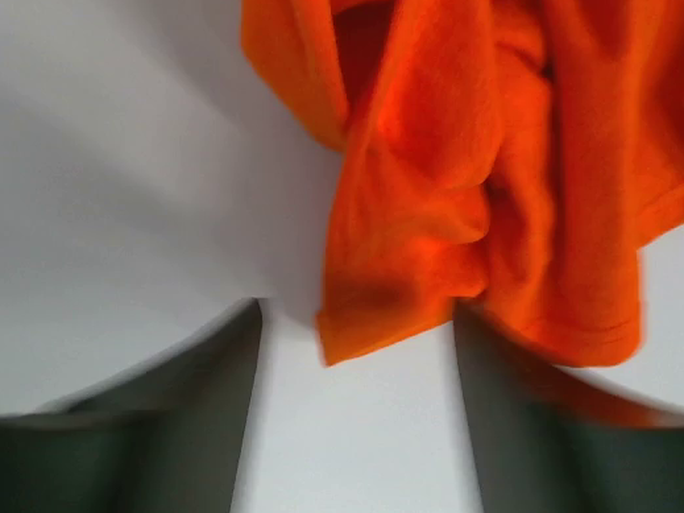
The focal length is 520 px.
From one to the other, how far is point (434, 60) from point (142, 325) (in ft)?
0.419

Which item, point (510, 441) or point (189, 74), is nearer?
point (510, 441)

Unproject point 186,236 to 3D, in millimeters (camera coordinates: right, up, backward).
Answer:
(-51, 7, -172)

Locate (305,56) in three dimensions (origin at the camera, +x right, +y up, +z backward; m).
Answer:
(-0.009, 0.050, -0.127)

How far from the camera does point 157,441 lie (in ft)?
0.231

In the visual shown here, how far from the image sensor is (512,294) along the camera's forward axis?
18.7 cm

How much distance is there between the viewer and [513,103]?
0.532ft

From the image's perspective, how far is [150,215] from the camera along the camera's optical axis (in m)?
0.166

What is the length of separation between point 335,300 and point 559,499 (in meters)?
0.114

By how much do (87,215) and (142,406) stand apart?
0.344 ft

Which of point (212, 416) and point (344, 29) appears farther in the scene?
point (344, 29)

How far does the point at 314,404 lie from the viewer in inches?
8.38

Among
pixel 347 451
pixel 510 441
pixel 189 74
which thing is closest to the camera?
pixel 510 441

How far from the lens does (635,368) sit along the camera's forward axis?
0.863 ft

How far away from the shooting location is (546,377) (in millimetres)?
88

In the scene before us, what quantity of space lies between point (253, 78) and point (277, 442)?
14.3 cm

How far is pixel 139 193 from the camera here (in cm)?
16.3

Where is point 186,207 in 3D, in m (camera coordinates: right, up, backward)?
(-0.050, 0.016, -0.168)

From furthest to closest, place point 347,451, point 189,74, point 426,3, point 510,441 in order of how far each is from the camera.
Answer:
point 347,451 → point 189,74 → point 426,3 → point 510,441

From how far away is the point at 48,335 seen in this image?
6.76 inches

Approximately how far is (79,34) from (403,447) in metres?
0.203

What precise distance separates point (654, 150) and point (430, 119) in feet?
0.384

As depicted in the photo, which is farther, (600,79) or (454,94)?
(600,79)
